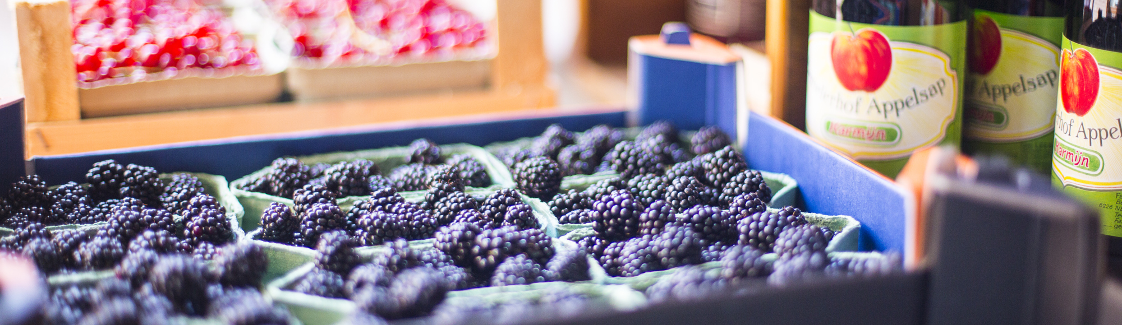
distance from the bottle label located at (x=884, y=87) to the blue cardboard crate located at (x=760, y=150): 3.5 inches
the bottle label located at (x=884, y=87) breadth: 3.0 inches
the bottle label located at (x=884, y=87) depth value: 19.0 inches
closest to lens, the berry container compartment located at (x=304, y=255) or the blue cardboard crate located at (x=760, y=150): the berry container compartment
